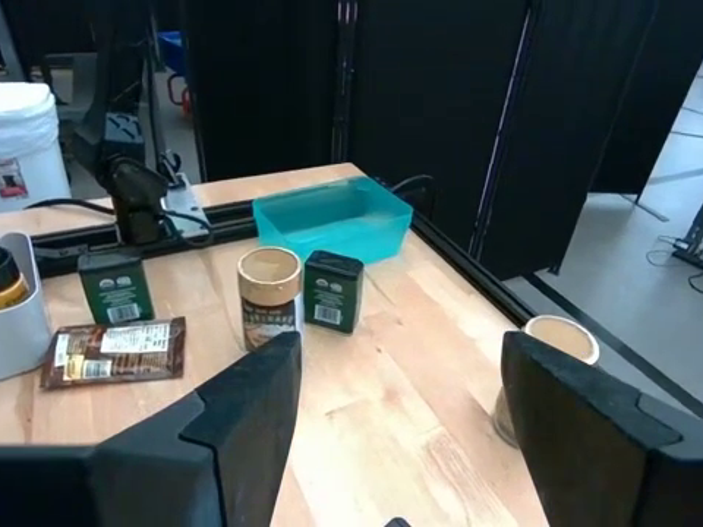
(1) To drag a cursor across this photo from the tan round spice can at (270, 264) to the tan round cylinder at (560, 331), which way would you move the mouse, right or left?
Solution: Right.
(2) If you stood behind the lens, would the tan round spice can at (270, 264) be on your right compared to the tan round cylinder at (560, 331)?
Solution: No.
